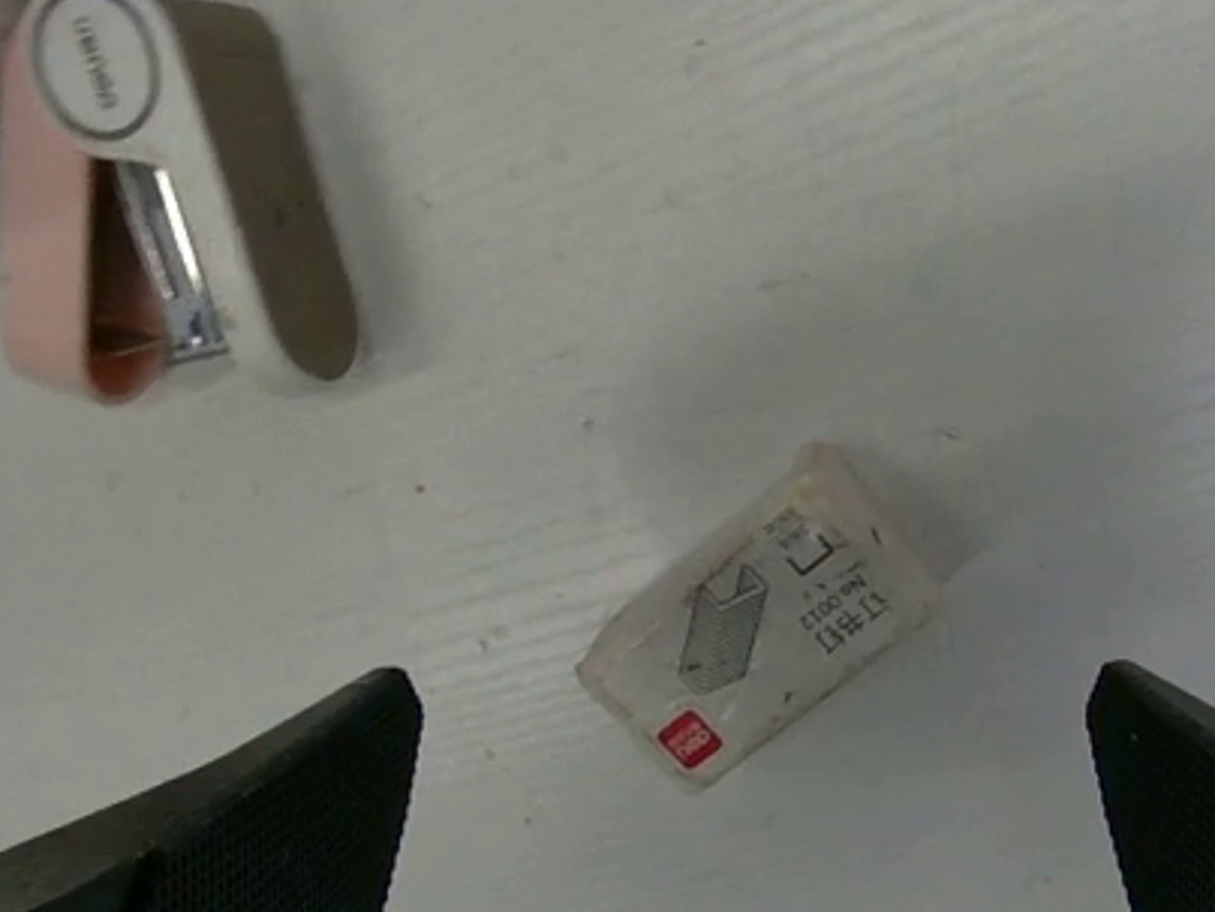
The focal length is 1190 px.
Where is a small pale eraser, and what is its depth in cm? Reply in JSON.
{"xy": [807, 588], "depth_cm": 18.6}
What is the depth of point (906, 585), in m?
0.186
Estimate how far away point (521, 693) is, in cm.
21.7
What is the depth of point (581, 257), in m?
0.191
